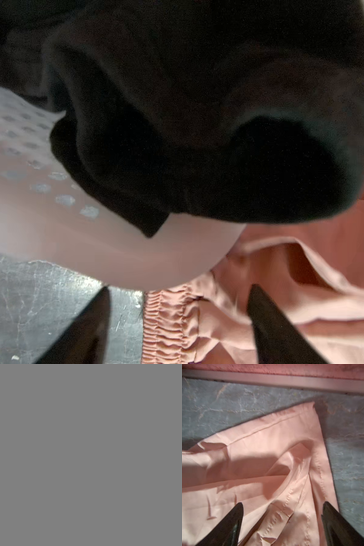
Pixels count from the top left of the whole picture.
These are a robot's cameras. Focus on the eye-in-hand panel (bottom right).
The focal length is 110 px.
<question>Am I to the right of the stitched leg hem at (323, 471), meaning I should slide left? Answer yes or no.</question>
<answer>no</answer>
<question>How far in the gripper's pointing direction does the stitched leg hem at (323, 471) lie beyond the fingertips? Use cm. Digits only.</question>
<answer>7.5</answer>
